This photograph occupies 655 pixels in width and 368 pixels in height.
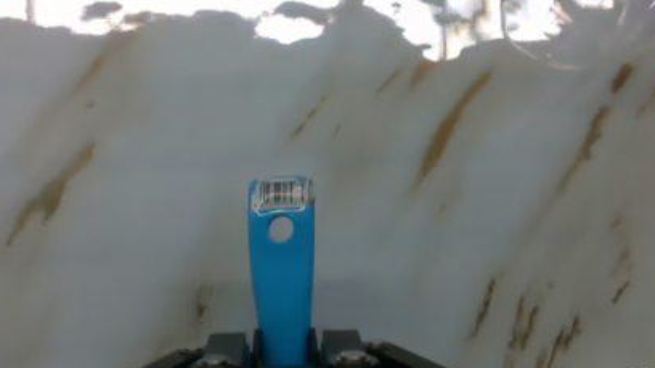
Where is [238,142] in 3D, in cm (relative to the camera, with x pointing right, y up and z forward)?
(-4.0, 1.9, 32.4)

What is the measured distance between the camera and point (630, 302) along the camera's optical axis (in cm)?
32.9

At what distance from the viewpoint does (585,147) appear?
1.138 ft

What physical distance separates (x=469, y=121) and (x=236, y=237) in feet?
0.399

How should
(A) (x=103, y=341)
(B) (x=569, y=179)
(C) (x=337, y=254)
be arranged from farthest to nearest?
(B) (x=569, y=179), (C) (x=337, y=254), (A) (x=103, y=341)

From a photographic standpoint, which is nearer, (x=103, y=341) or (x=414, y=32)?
(x=103, y=341)

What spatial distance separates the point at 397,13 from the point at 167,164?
5.26 inches

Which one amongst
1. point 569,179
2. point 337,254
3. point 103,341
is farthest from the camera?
point 569,179

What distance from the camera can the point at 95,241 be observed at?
0.303 meters

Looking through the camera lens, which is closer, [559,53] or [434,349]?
[434,349]

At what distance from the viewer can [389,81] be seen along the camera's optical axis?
1.122 ft

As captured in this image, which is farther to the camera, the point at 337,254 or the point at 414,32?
the point at 414,32

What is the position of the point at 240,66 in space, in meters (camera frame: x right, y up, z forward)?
(-0.041, 0.055, 0.333)

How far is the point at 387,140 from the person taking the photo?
33.4cm

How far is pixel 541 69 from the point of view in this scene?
0.355m

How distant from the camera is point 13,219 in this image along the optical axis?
11.84 inches

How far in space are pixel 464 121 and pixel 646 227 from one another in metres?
0.094

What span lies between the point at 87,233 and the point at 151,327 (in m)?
0.048

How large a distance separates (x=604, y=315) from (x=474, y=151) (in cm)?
9.0

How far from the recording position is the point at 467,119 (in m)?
0.342

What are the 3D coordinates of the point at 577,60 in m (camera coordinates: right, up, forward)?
(0.122, 0.061, 0.359)

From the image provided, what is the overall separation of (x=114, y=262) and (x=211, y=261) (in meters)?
0.040

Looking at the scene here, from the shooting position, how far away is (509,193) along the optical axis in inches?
13.20
